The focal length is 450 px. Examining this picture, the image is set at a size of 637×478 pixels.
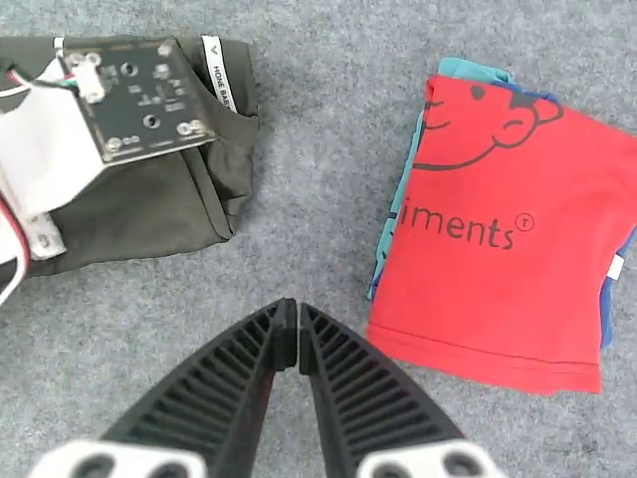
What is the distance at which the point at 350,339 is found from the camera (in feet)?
0.376

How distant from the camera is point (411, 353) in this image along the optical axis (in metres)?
0.266

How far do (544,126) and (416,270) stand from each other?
0.114m

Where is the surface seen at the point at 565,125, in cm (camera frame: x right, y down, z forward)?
(14.1, -6.7, 26.6)

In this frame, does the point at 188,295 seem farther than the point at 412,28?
No

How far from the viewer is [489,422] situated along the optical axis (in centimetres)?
31.9

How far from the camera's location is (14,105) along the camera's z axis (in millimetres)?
270

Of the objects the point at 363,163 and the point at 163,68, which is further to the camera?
the point at 363,163

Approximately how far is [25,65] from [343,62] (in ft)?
0.659

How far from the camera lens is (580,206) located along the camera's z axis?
0.275 m

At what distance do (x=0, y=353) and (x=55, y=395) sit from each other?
41 mm

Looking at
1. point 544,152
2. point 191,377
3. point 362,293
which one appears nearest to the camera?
point 191,377

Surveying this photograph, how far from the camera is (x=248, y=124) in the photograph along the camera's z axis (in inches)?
10.94

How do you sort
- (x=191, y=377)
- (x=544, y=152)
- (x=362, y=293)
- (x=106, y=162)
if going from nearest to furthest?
(x=191, y=377) < (x=106, y=162) < (x=544, y=152) < (x=362, y=293)

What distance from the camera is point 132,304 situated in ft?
0.918

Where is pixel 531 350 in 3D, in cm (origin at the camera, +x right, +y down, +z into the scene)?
(12.2, 6.6, 26.9)

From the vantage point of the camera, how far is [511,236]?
0.904 ft

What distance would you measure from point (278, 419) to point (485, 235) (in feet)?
0.579

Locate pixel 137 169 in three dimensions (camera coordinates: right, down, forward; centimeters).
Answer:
(-11.3, -4.2, 26.8)

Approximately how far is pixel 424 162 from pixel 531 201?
7.2 centimetres

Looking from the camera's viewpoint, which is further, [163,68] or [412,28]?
[412,28]

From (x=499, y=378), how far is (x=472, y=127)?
0.491ft

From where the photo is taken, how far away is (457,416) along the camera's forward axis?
31.5 cm
